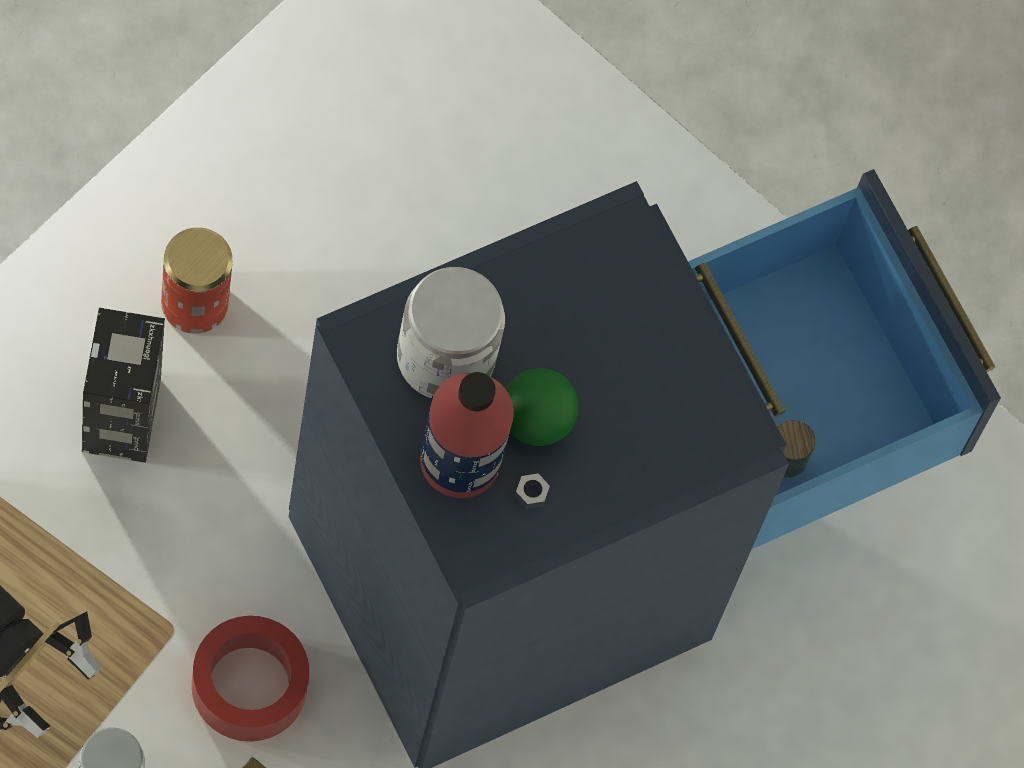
Measured from the camera, the jar @ (x=449, y=328) is 3.98 m away.
From the viewpoint of this photo, the box @ (x=122, y=384) is 4.42 m away.
Straight-line distance, the cylinder @ (x=797, y=445) to the jar @ (x=449, y=328): 0.53 m.
The depth of the surface at (x=362, y=1) is 4.77 m.
